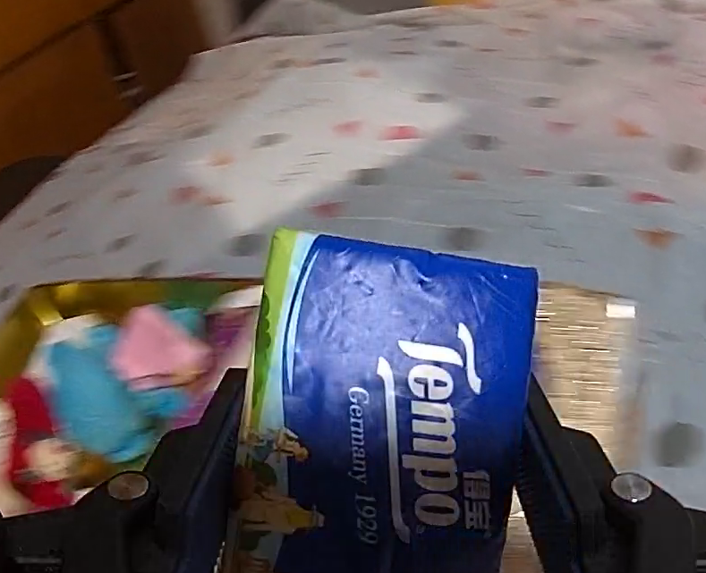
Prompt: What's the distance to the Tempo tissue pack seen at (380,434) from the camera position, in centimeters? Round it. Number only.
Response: 10

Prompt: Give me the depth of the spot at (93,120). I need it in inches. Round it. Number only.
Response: 50

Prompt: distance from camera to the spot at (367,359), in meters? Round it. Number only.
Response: 0.10

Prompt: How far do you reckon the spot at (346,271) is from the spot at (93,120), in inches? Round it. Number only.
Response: 56

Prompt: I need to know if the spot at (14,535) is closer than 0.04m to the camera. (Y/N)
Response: N

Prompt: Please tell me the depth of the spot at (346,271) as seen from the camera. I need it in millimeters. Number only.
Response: 100

